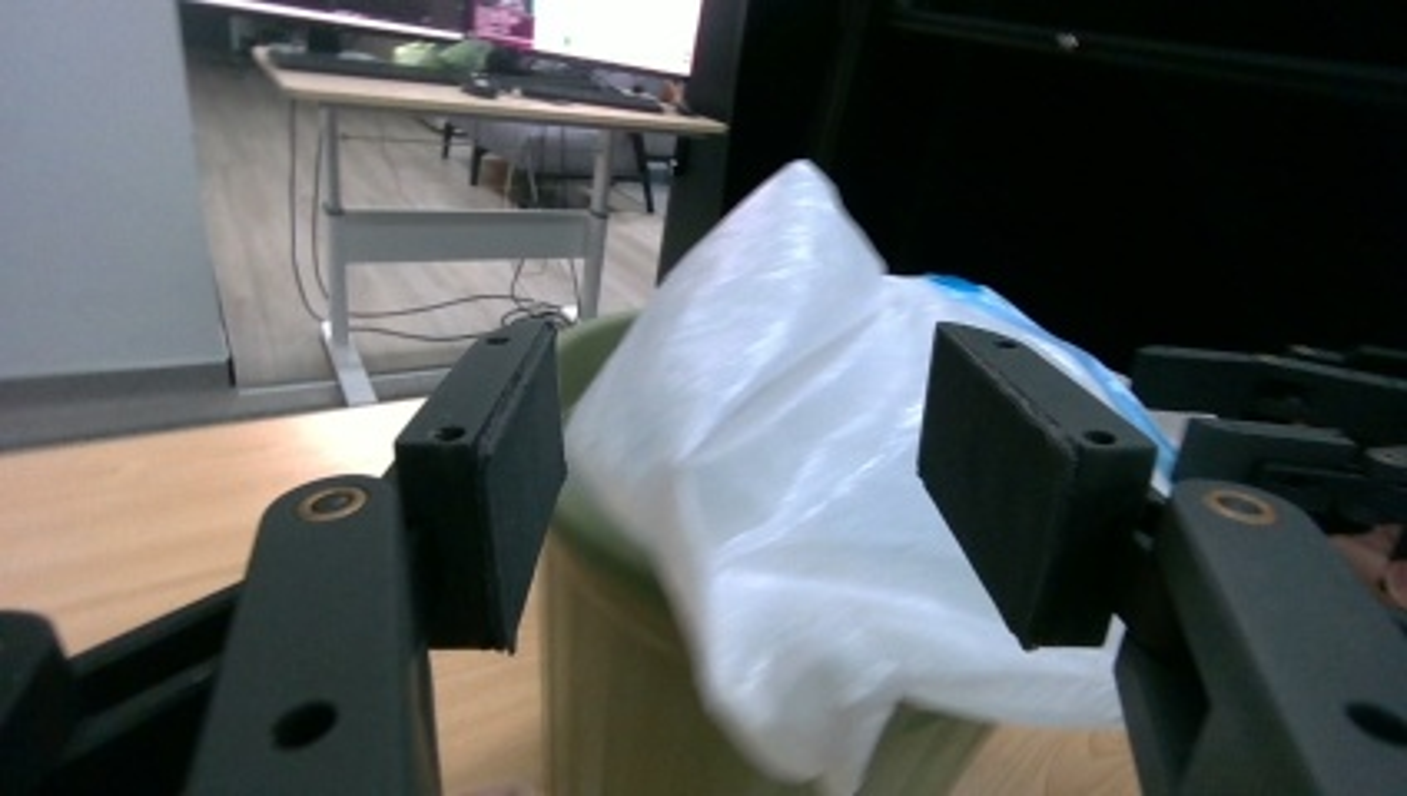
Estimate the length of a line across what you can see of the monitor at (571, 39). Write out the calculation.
Physical size ~ 53.4 cm
Endpoints: (489, 39), (695, 39)
Apparent size = 695 - 489 = 206 px
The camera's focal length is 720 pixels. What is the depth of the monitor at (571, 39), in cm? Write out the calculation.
Distance = focal length * physical size / apparent size = 720 * 53.4 / 206 = 186.6 cm
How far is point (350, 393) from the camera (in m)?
1.693
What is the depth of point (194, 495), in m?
0.455
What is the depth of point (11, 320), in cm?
140.0
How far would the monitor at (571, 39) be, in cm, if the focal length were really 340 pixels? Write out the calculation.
Distance = focal length * physical size / apparent size = 340 * 53.4 / 206 = 88.1 cm
